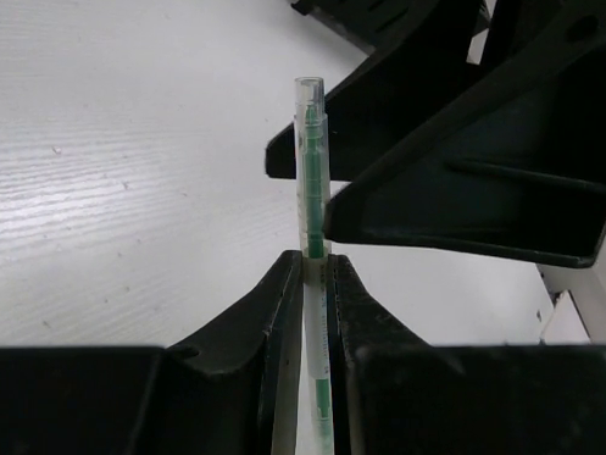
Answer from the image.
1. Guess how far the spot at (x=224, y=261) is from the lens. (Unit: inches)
roughly 12.7 inches
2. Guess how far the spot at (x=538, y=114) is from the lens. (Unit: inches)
roughly 4.9 inches
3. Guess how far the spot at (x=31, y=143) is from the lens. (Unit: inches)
roughly 10.1 inches
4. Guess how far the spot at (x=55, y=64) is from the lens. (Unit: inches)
roughly 11.0 inches
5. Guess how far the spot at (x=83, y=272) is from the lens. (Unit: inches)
roughly 10.1 inches
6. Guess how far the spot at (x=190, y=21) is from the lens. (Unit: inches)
roughly 14.5 inches
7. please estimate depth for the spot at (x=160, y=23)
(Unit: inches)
roughly 13.6 inches
